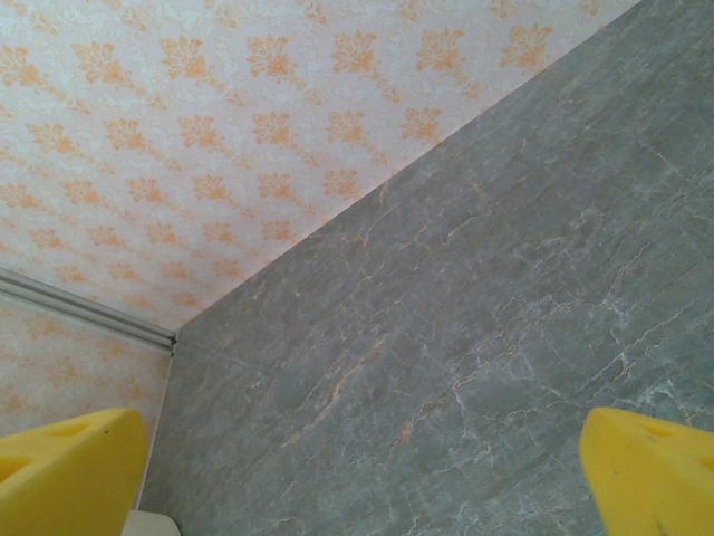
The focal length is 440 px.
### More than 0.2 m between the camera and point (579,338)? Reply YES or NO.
YES

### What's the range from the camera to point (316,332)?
0.570 m

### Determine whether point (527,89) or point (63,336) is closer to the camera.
Point (527,89)

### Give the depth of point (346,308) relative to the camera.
0.548 m

